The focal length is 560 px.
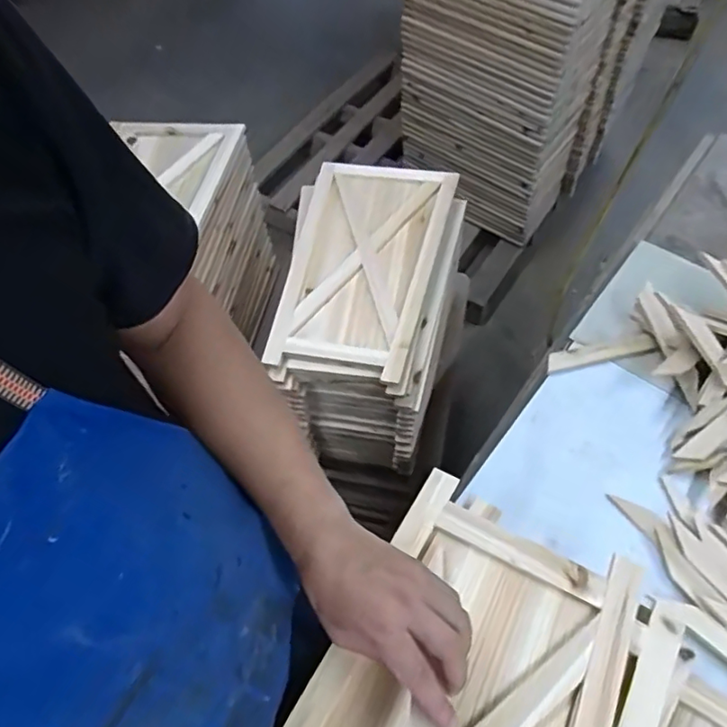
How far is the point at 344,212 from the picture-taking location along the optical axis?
0.981 meters

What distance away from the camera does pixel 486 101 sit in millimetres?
1407

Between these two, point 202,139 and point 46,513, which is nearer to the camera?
point 46,513

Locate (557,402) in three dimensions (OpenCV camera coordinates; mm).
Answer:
(275, 55, 788)

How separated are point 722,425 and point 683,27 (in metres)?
2.185

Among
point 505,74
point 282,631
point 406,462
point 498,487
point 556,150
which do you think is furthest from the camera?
point 556,150

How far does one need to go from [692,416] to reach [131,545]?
71.6 centimetres

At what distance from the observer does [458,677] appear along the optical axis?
1.332 ft

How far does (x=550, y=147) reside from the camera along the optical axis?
4.777 ft

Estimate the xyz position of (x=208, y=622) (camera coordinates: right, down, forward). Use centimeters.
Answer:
(-9.3, 15.4, 33.2)

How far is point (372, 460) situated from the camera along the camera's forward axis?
1.005m

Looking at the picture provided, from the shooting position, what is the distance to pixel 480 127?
1.471m

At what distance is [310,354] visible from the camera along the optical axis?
830 millimetres

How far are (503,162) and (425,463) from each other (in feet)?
2.858

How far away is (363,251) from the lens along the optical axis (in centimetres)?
93.0

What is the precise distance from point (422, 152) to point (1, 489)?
1.658 m

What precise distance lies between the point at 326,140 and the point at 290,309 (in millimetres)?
1398

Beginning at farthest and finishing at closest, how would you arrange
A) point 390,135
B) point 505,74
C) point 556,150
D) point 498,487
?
1. point 390,135
2. point 556,150
3. point 505,74
4. point 498,487

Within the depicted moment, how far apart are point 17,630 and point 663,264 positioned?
0.942 m

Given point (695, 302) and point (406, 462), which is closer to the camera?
point (695, 302)

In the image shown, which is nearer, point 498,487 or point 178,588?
point 178,588

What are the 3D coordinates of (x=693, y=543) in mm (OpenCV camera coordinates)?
(390, 213, 658)

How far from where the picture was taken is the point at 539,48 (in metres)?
1.233
